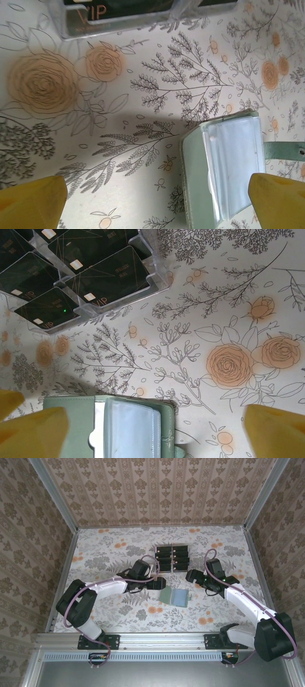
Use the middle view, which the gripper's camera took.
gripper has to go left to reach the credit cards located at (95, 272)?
Yes
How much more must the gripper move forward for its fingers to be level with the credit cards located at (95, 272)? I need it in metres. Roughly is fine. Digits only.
0.12
